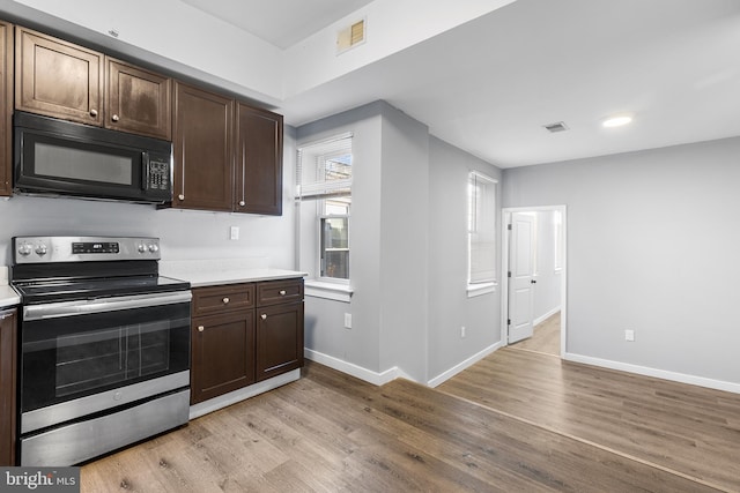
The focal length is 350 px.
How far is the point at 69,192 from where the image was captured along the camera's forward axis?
6.39ft

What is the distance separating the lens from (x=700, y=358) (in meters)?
3.79

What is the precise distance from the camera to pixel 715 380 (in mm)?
3707

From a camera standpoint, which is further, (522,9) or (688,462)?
(688,462)

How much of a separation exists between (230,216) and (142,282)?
3.46 ft

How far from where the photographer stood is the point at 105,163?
2.08 meters

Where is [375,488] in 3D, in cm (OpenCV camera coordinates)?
(2, 116, 165)

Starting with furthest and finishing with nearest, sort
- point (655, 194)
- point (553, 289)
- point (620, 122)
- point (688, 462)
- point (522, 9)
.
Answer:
point (553, 289)
point (655, 194)
point (620, 122)
point (688, 462)
point (522, 9)

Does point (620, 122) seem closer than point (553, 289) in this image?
Yes

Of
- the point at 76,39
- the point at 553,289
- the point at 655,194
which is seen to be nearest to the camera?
the point at 76,39

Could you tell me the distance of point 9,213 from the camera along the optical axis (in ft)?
6.58

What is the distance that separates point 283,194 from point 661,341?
458 cm

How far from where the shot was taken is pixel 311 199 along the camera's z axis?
136 inches

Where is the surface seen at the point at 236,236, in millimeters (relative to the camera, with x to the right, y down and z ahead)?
(-1197, -93, 3102)

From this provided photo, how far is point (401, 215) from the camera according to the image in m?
3.08

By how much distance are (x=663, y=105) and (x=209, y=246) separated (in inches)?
156

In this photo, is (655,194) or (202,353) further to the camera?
(655,194)

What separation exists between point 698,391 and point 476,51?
13.8 feet

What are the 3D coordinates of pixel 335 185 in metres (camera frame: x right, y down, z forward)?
(-0.31, -0.56, 3.18)

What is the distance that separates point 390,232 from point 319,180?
1.07 m

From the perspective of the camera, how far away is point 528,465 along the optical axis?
71.7 inches

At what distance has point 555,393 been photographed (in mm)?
3645

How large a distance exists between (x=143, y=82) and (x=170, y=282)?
4.28 feet
